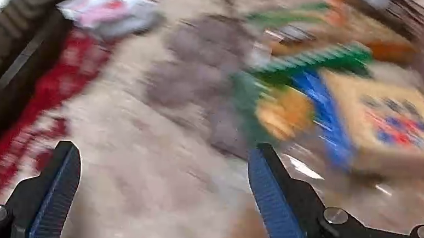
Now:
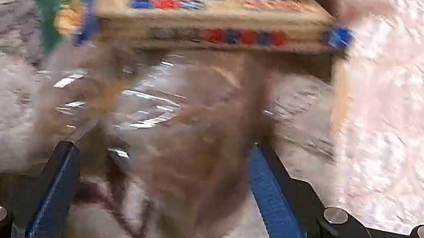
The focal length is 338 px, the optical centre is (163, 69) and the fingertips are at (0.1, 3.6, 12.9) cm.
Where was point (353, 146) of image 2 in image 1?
out of view
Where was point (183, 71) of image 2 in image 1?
[400, 198]
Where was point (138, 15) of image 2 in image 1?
[387, 151]
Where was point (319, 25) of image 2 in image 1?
out of view
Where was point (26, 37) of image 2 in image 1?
[209, 116]
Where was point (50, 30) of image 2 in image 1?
[253, 122]
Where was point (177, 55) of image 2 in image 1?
[396, 182]
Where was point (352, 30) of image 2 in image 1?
out of view
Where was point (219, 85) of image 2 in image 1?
[421, 210]
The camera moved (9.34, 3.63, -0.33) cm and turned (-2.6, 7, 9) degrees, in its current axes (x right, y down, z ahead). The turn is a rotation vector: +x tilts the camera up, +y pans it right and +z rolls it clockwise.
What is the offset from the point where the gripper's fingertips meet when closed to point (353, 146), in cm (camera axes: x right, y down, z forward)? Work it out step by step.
In image 1: out of view, so can't triangulate
Estimated depth ≈ 12.4 cm
Right of the camera ≈ 8.0 cm
Down from the camera ≈ 3.3 cm
Offset = (right, down, depth) - fingertips = (8.0, 3.3, 12.4) - (0.1, 3.6, 12.9) = (7.9, -0.3, -0.5) cm
Would closing now pinch that exact spot? no
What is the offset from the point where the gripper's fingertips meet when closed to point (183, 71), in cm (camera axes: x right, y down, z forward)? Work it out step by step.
In image 1: (400, 198)
Lens distortion: too large to triangulate
Estimated depth ≈ 13.5 cm
Right of the camera = (x - centre x) · depth / focal length = (183 - 163) · 13.5 / 338 = 0.8 cm
Down from the camera = (y - centre y) · depth / focal length = (71 - 69) · 13.5 / 338 = 0.1 cm
Offset = (right, down, depth) - fingertips = (0.8, 0.1, 13.5) - (0.1, 3.6, 12.9) = (0.7, -3.5, 0.6) cm
Would closing now pinch that exact spot? no
